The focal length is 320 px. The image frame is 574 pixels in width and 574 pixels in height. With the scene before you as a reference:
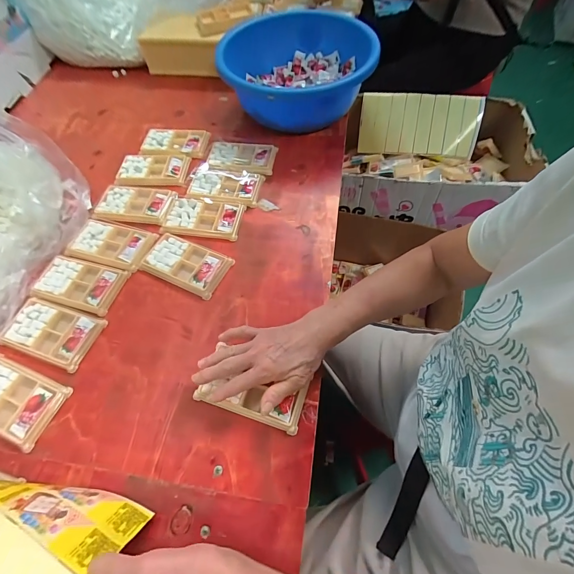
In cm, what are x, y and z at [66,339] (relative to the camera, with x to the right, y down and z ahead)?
(-31.3, 7.5, 45.7)

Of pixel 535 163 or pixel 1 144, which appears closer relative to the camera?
pixel 1 144

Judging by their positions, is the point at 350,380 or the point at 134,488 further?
the point at 350,380

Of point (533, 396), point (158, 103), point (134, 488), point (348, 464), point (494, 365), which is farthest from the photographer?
point (348, 464)

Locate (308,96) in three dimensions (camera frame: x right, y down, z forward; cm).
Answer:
(3.9, -34.1, 57.7)

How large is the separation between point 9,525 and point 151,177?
54.6 centimetres

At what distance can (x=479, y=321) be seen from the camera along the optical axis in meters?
0.291

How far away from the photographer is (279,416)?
0.395 metres

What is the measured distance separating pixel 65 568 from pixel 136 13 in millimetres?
1111

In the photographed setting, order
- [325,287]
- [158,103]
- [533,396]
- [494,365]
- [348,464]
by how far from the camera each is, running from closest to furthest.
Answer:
[533,396]
[494,365]
[325,287]
[158,103]
[348,464]

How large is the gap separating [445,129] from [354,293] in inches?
31.34

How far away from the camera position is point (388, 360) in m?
0.559

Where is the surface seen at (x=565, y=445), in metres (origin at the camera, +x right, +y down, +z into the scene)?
(0.177, 0.101, 0.205)

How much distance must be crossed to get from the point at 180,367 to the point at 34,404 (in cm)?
18.5

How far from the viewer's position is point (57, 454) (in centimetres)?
39.4

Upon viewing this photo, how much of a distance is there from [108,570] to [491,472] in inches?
12.47

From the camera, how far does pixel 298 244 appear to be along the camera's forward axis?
21.26 inches

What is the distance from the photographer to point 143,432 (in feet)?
1.316

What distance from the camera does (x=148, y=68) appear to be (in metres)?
0.829

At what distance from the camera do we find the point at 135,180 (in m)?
0.620

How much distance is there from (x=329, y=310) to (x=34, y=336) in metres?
0.424

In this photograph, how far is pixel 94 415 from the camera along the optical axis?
41.3cm

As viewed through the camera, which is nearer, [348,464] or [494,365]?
[494,365]
